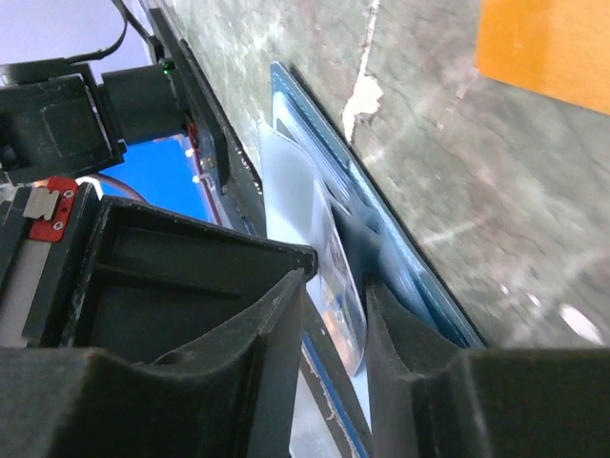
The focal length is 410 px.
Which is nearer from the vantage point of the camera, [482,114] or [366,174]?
[482,114]

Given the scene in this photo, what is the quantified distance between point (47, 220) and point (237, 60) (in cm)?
14.5

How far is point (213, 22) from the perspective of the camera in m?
0.251

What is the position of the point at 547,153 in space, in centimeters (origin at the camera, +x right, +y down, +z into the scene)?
(4.3, -1.3, 6.9)

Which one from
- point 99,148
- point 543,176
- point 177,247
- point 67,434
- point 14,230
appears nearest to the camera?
point 67,434

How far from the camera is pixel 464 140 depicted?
8.7 centimetres

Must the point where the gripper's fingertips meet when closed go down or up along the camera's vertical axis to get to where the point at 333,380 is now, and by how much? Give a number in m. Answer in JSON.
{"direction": "down", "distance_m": 0.076}

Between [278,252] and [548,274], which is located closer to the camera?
[548,274]

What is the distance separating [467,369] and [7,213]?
0.131 meters

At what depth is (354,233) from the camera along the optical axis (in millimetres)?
145

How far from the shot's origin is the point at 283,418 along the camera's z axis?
0.333ft

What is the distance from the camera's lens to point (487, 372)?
3.1 cm

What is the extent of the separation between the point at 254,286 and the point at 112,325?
4.8 cm

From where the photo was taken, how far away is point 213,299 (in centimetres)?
15.5

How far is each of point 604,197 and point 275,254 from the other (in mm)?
122

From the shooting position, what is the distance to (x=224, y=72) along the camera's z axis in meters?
0.268

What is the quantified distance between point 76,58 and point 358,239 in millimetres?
323

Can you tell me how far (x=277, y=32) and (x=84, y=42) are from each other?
1.858 ft

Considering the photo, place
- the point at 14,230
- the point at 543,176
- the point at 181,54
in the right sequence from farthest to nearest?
the point at 181,54 → the point at 14,230 → the point at 543,176

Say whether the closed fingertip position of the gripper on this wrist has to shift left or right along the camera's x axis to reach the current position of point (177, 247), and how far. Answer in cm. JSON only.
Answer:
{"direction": "left", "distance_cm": 5.6}

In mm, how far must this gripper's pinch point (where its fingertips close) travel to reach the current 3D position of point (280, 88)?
79

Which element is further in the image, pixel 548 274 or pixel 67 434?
pixel 548 274

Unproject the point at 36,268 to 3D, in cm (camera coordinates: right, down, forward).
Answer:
(-7.3, 1.1, 12.0)

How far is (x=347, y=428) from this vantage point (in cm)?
25.0

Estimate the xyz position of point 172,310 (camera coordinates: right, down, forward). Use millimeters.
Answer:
(-45, 28, 149)

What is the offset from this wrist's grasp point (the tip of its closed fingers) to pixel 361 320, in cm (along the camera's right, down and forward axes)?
(1.1, 1.6, 0.4)

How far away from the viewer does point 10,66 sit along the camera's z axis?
313 millimetres
